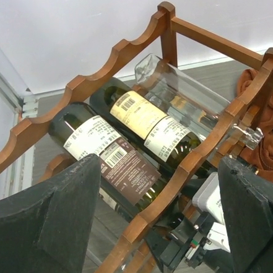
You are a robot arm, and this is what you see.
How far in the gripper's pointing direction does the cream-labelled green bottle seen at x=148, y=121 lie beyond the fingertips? About 7.8 inches.
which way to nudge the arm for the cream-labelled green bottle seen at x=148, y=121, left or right Left.
